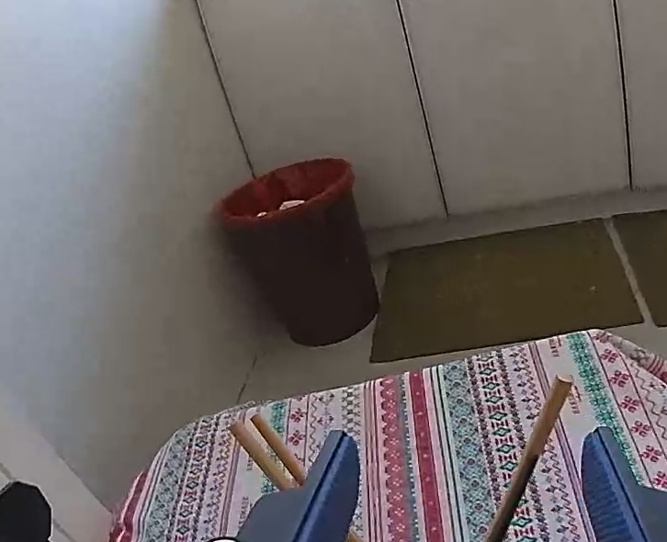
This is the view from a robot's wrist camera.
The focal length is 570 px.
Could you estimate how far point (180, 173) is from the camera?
It's roughly 971 millimeters from the lens.
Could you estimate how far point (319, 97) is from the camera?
It's roughly 1111 millimeters from the lens.
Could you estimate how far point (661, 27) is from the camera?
It's roughly 864 millimeters from the lens.
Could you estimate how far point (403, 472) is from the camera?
It's roughly 454 millimeters from the lens.
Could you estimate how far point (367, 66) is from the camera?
It's roughly 1054 millimeters from the lens.
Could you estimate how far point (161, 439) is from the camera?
It's roughly 802 millimeters from the lens.
